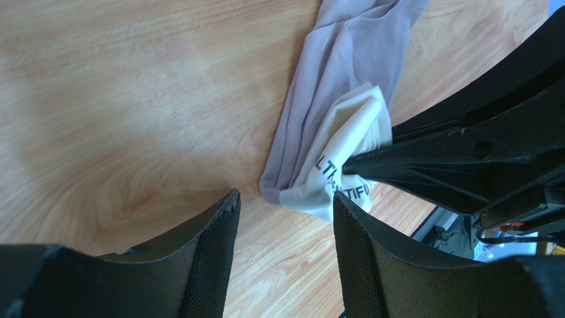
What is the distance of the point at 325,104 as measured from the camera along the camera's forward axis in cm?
16.4

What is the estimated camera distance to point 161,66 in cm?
12.0

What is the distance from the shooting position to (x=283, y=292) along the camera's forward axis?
0.622 ft

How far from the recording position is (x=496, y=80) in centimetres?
12.3

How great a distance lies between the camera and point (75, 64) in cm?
10.2

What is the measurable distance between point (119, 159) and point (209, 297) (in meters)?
0.066

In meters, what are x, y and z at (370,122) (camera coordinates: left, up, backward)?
(-0.042, 0.020, -0.145)

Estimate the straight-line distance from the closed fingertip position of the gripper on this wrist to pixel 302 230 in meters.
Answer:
0.050

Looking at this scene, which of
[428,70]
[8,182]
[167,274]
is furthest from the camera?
[428,70]

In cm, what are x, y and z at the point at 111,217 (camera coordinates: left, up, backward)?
(7.3, -2.3, -11.7)

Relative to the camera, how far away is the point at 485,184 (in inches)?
5.88

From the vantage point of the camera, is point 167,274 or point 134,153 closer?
point 167,274

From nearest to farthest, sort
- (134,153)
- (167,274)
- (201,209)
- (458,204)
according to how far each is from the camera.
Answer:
(167,274), (134,153), (201,209), (458,204)

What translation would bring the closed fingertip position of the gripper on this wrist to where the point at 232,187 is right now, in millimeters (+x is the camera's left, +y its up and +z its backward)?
(28, 6, -2)

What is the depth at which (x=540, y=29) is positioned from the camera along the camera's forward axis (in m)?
0.110

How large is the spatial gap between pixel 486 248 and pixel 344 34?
44.8 cm

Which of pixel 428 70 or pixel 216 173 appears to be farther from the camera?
pixel 428 70

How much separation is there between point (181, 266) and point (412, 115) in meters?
0.238

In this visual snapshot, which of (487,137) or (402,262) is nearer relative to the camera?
(402,262)

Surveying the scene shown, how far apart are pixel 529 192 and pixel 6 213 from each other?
0.208 m

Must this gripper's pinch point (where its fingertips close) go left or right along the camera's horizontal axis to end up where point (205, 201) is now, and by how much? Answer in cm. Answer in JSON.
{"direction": "left", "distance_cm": 3.9}

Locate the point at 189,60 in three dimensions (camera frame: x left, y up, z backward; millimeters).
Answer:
(43, 45, -126)

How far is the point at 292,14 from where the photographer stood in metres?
0.155

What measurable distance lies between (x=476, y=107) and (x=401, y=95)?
11.2 cm

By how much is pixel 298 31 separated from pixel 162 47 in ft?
0.249

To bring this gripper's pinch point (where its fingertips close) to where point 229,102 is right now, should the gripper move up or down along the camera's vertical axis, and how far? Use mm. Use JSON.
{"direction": "up", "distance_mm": 48}

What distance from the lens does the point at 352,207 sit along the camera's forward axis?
120 millimetres
